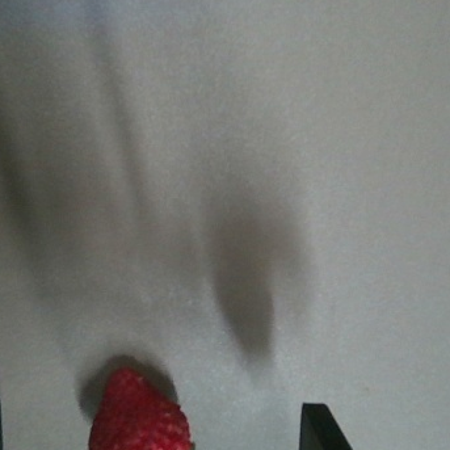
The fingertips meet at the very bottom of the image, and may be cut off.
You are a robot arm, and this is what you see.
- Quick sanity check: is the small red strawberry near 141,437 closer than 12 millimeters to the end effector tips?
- no
